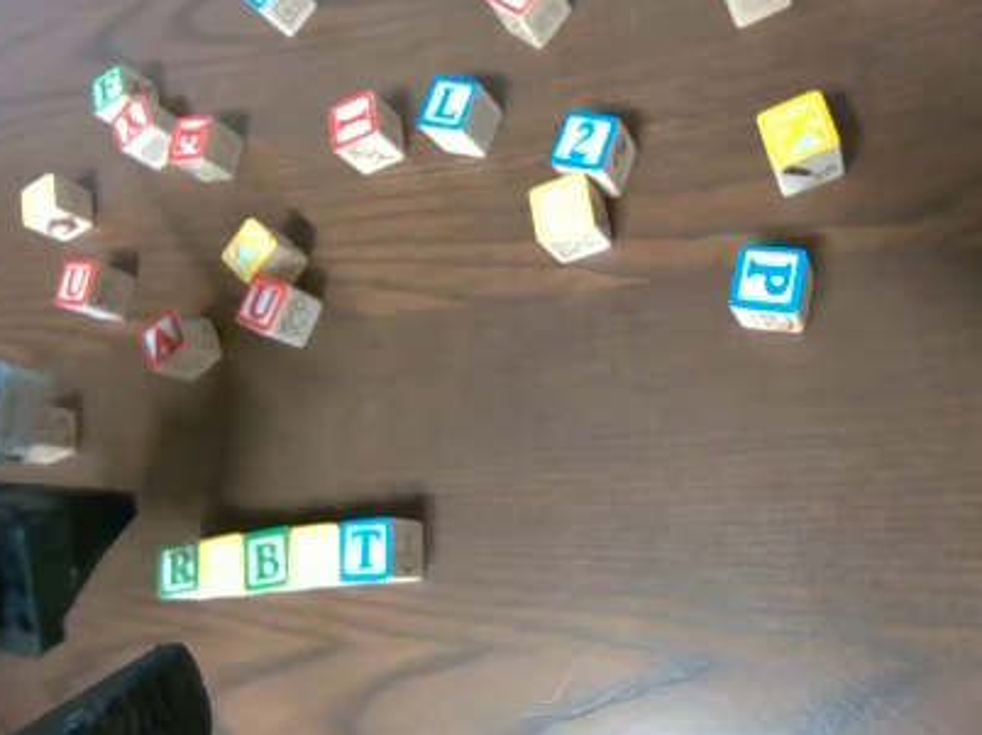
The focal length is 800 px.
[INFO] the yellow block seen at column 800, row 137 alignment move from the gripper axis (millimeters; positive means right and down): (94, -29)
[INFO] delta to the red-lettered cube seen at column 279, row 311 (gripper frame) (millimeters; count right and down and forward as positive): (-171, 69, 346)
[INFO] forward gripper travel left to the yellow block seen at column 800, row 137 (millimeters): 297
